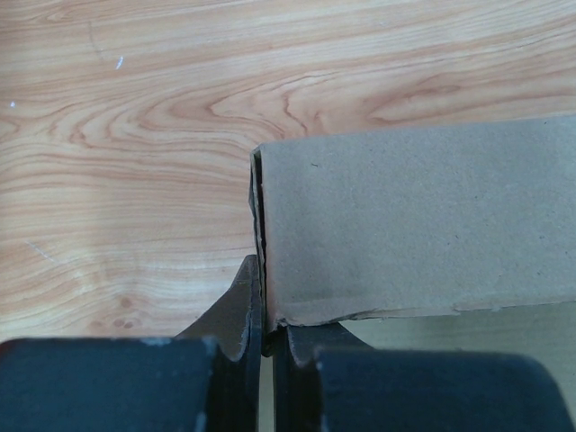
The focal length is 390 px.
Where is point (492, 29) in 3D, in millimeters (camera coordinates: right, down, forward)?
(105, -96, 203)

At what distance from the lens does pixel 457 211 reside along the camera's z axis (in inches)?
3.71

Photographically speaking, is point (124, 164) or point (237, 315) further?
point (124, 164)

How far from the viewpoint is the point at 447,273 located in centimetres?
9.1

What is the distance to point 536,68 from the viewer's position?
20.0 centimetres

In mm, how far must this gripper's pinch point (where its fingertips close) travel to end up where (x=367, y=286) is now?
63

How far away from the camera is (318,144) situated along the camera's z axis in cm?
10.2

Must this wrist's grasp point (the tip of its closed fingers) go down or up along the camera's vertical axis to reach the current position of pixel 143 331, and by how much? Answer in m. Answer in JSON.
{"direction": "down", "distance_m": 0.040}

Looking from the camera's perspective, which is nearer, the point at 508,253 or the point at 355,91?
the point at 508,253

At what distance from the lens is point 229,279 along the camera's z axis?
19.4 cm

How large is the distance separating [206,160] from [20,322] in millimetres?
129

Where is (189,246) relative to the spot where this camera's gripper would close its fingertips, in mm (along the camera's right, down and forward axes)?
(-43, -3, 47)

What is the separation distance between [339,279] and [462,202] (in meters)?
0.04

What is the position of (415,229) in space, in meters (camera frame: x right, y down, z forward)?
(0.030, 0.003, 0.094)

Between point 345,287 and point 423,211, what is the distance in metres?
0.03

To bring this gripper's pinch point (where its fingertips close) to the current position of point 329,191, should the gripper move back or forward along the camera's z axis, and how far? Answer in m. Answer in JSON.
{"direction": "back", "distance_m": 0.050}

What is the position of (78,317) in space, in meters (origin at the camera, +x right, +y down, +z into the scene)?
(-0.108, 0.052, 0.194)

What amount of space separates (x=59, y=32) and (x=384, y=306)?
22.9 cm

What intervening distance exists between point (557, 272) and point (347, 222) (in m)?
0.05

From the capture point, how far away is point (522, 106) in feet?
0.65

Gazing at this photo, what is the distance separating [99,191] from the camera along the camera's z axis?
201mm

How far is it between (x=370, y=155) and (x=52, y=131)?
0.605ft

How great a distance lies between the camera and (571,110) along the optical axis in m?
0.20

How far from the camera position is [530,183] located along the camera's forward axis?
9.5cm

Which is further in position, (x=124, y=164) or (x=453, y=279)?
(x=124, y=164)
